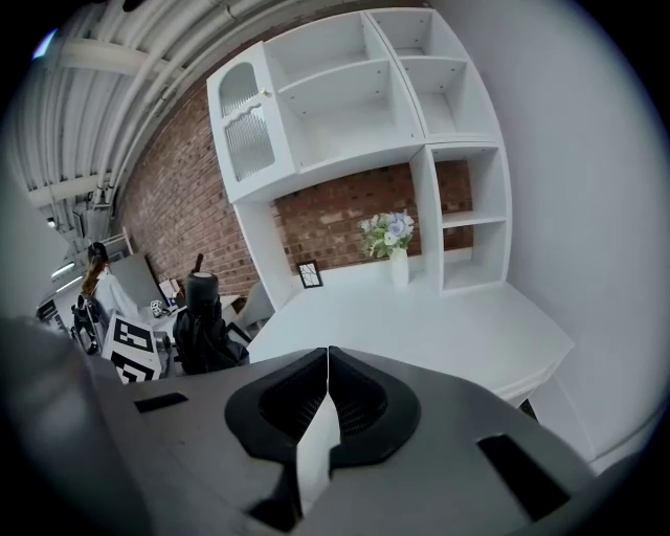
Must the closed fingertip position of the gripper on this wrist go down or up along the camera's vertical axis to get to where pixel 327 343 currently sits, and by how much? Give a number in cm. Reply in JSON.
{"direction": "down", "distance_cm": 17.6}

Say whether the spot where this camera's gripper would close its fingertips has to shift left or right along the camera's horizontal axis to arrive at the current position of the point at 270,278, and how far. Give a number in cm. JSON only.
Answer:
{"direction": "left", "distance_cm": 27.7}

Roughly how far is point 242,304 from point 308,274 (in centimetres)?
72.0

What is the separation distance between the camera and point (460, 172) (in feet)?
1.885

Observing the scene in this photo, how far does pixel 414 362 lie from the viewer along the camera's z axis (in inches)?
12.70

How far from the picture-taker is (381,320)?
0.491 meters

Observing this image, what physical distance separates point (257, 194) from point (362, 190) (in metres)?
0.470

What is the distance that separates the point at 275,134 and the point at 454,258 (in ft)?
2.957

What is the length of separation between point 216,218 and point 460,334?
1375 millimetres

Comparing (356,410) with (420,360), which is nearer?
(356,410)

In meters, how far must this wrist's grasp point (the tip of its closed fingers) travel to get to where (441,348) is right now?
0.387

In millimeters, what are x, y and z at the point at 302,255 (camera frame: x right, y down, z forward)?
(-181, -72, 897)

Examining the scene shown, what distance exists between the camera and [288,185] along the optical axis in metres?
0.573

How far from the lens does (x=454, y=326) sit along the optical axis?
14.69 inches

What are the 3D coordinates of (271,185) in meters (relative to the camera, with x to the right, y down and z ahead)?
(-0.216, -0.289, 0.498)

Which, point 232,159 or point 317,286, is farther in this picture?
point 317,286

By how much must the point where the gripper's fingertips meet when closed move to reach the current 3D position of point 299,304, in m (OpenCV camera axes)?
(-0.150, 0.113, 0.615)

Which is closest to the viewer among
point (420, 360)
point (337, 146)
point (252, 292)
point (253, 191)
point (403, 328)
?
point (420, 360)

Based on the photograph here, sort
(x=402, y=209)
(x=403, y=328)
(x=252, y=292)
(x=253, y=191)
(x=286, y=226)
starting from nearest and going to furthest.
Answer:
(x=403, y=328) < (x=253, y=191) < (x=402, y=209) < (x=286, y=226) < (x=252, y=292)

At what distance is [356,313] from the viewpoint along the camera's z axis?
0.560 m

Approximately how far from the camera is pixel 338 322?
53.5cm

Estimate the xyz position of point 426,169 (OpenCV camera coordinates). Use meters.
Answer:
(0.293, -0.313, 0.410)

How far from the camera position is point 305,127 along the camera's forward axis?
55.8 centimetres

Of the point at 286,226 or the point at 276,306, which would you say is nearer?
the point at 276,306

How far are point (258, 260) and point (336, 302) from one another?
37.5 centimetres

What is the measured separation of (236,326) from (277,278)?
0.567 meters

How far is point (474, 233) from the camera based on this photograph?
1.935 feet
